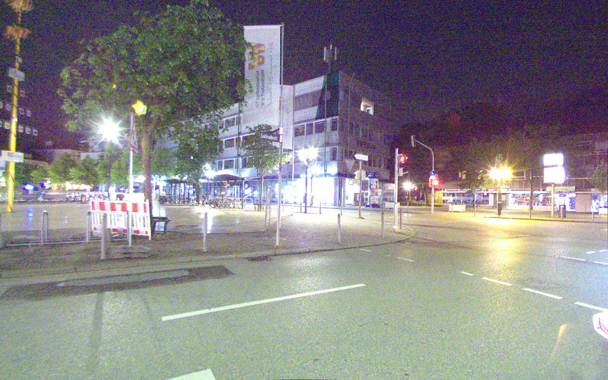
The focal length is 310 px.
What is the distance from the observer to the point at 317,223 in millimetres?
14100

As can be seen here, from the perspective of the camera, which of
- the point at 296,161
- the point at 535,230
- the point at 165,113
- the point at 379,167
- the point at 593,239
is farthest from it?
the point at 379,167

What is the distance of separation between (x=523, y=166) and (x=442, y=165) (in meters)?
14.1

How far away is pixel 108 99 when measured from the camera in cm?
849

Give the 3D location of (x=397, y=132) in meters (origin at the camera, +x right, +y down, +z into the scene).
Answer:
(20.94, -13.20, 71.19)

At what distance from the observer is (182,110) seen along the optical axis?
921cm

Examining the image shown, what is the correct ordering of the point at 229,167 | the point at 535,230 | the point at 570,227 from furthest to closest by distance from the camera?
the point at 229,167, the point at 570,227, the point at 535,230

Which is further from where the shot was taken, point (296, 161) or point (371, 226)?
point (296, 161)

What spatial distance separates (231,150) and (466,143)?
1540 inches

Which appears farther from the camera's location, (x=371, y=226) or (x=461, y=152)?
(x=461, y=152)

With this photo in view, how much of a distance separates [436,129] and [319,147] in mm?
44324

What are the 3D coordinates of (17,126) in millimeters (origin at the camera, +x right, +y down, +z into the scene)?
(-17433, -3822, 18805)

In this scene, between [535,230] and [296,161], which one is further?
[296,161]

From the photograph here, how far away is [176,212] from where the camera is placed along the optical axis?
1791cm

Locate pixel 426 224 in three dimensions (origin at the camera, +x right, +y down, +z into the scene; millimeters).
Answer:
(6252, 1609, 16267)

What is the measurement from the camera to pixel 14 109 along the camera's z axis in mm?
18480

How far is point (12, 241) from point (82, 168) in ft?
210

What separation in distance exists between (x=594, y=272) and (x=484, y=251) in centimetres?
233

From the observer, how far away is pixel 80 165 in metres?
60.1

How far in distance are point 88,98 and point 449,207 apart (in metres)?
31.2

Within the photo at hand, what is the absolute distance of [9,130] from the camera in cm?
1833

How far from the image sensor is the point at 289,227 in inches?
479

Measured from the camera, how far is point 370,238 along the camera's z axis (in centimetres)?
1032
